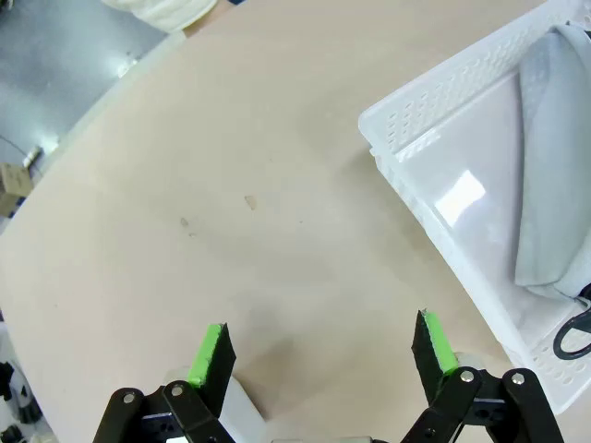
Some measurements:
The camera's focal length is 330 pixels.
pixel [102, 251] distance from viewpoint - 29 cm.
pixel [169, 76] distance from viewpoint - 30 cm.
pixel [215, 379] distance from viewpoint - 11 cm.
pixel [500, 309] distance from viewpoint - 15 cm.
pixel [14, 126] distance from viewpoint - 155 cm.
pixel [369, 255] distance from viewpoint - 24 cm.
